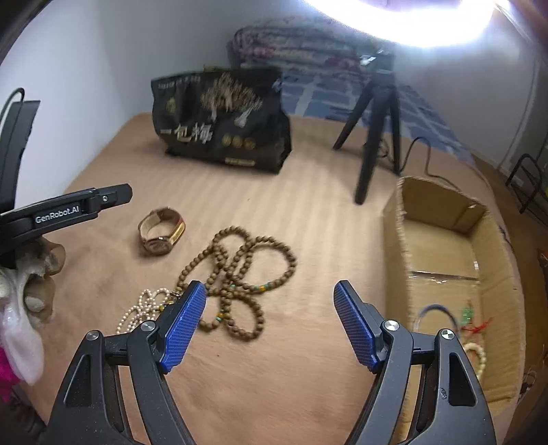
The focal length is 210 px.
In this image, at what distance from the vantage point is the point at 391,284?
166mm

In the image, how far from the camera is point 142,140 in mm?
391

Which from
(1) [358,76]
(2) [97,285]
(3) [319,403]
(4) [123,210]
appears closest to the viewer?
(3) [319,403]

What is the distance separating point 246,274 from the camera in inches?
7.98

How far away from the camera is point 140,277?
0.200 metres

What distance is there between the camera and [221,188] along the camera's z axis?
27.9 centimetres

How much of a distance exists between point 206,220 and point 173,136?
0.585 ft

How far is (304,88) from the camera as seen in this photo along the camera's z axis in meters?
0.597

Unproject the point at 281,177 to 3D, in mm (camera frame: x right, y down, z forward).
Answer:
(17, -69, 289)

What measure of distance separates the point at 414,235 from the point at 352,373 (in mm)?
173

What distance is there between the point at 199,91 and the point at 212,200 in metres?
0.162

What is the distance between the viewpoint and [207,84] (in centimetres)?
23.1

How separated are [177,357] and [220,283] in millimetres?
130

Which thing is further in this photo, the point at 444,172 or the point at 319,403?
the point at 444,172

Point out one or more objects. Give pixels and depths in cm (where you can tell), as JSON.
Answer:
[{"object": "black bag", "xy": [223, 119], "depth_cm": 26.1}, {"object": "white pearl strand", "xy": [142, 304]}, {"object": "pale bead bracelet", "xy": [477, 356]}, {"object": "watch", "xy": [160, 232]}, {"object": "brown bead necklace", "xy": [239, 270]}, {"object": "blue ring bangle", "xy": [441, 308]}]

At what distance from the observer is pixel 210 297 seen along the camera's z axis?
7.41 inches

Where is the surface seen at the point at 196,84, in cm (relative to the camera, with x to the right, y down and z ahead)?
(-10.3, -20.2, 23.5)

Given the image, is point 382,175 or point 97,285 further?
point 382,175
